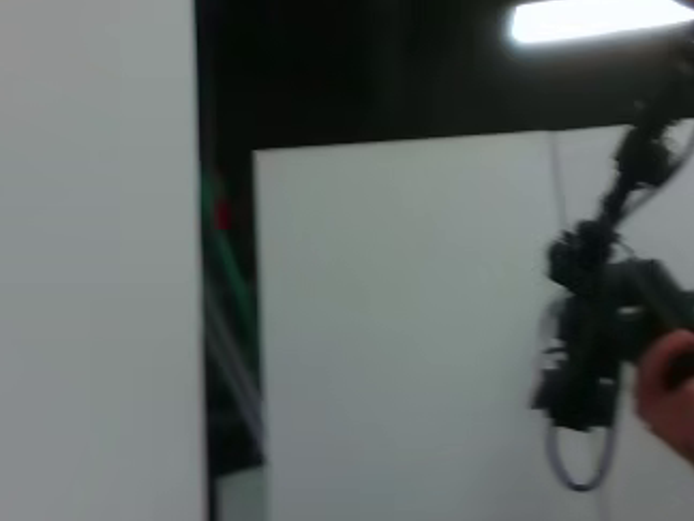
**Which is closer to the camera if you compare pixel 545,80 and pixel 65,71? Format: JSON**
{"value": "pixel 65,71"}

**Give the depth of pixel 560,67 relative to the camera. (Unit: m) Format: JSON**
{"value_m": 4.17}

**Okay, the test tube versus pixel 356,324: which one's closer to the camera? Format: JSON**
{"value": null}

